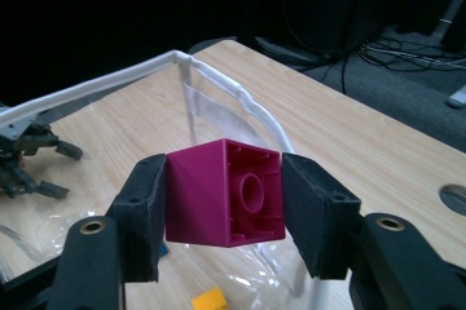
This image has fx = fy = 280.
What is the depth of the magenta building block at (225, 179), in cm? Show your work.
Real size ~ 3.3 cm
Edges: (225, 140), (225, 246)
Apparent size = 246 - 140 = 106 px
Depth = focal length * real size / apparent size = 280 * 3.3 / 106 = 8.7 cm
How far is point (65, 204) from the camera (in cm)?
40.9
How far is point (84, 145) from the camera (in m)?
0.487
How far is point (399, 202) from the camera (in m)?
0.363
